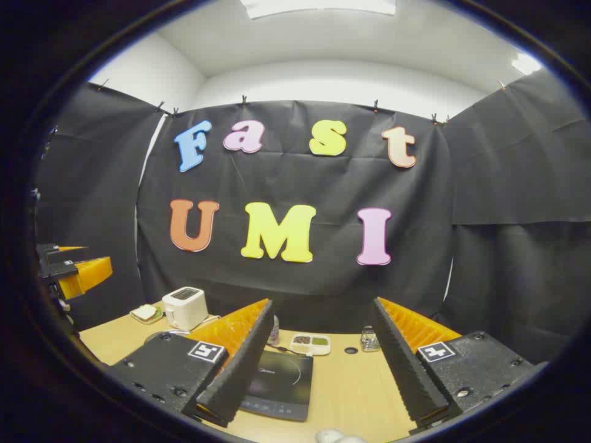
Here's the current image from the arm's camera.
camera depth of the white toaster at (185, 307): 653 millimeters.
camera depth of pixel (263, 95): 1222 millimeters.
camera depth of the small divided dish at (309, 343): 677 millimeters.
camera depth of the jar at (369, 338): 596 millimeters.
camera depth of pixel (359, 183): 961 millimeters.
